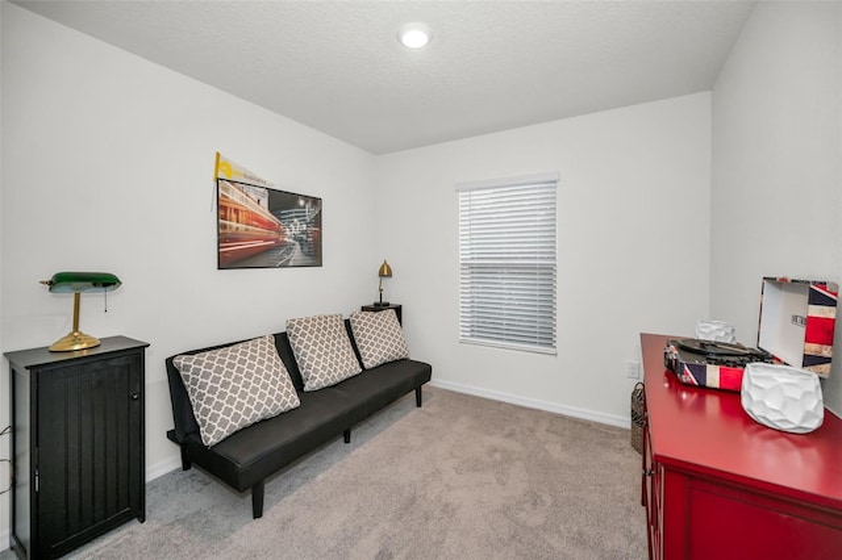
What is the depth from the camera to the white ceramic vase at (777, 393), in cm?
85.3
